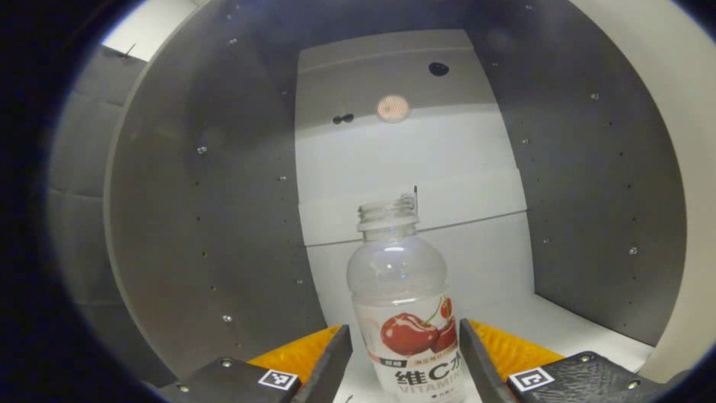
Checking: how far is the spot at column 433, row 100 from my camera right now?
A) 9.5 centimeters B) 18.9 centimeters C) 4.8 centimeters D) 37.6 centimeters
D)
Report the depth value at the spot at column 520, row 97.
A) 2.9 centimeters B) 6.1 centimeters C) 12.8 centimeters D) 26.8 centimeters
D)
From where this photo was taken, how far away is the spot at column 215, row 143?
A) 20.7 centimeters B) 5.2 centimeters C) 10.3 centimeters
A)
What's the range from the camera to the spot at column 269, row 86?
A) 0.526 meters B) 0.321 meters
B)
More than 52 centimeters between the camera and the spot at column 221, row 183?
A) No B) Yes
A)
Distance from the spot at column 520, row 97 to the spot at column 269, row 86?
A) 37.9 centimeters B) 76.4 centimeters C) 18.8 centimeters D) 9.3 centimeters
A)
